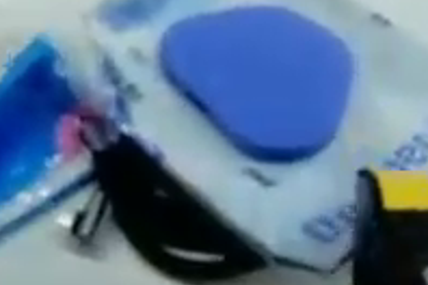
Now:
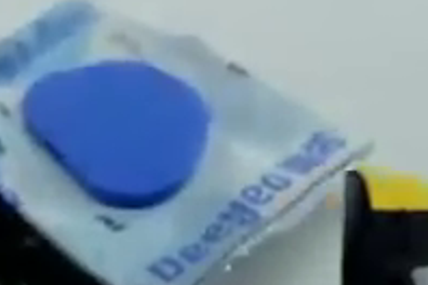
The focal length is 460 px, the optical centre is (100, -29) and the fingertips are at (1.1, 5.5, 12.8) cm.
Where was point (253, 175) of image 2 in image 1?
[405, 134]
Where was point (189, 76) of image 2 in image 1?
[331, 24]
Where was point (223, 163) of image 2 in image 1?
[372, 118]
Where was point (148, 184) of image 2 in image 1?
[296, 138]
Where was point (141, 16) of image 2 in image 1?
out of view
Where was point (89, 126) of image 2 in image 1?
[232, 73]
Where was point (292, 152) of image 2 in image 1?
out of view
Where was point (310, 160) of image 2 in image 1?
out of view
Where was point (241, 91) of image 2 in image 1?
[385, 43]
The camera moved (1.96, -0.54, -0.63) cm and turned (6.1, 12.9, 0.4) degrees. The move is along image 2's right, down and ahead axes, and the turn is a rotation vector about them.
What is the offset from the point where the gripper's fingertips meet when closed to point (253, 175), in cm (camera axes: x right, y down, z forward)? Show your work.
Same point in image 1: (405, 134)
Lens distortion: too large to triangulate
Depth by eye: about 14.2 cm
Right of the camera: about 5.3 cm
Down from the camera: about 7.1 cm
From the fingertips = (right, down, depth) - fingertips = (5.3, 7.1, 14.2) - (1.1, 5.5, 12.8) = (4.2, 1.6, 1.4) cm
Between the fingers? maybe
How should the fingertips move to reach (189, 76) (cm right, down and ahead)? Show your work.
Same point in image 1: (331, 24)
Lens distortion: too large to triangulate
Depth by eye: about 21.8 cm
Right of the camera = (x - centre x) * depth / focal length = (189 - 100) * 21.8 / 460 = 4.2 cm
Down from the camera = (y - centre y) * depth / focal length = (76 - (-29)) * 21.8 / 460 = 5.0 cm
From the fingertips = (right, down, depth) - fingertips = (4.2, 5.0, 21.8) - (1.1, 5.5, 12.8) = (3.1, -0.5, 9.0) cm
Between the fingers? no
